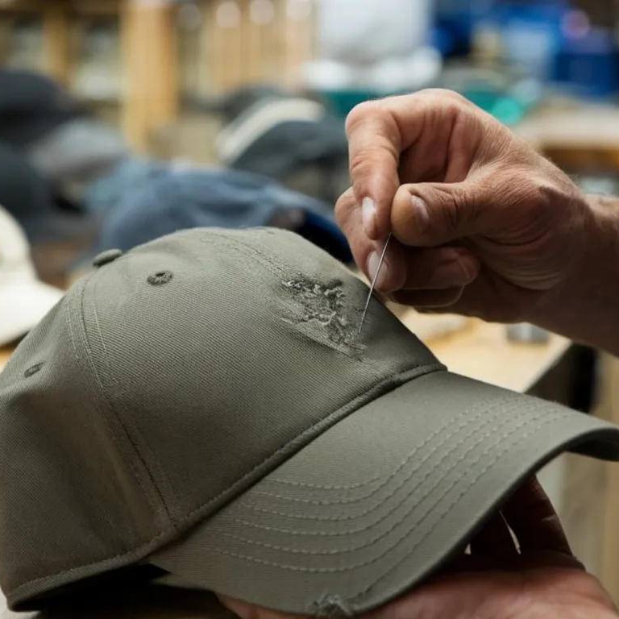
1. Estimate depth: the sewing needle. Use cm. Just the number.
70
2. Measure the straight-line distance from the point at (220, 286) to the cap crown seen at (172, 398). Use cm. Just the number.
5
3. Where along the depth axis is the navy blue cap seen at (203, 205), counting from the camera? Use cm. Just the number.
112
4. I want to know how far the cap crown seen at (172, 398) is from the camera. Use cm. Just the number.
64
5. Give me the depth of the point at (135, 445). Use cm. Just the number.
63
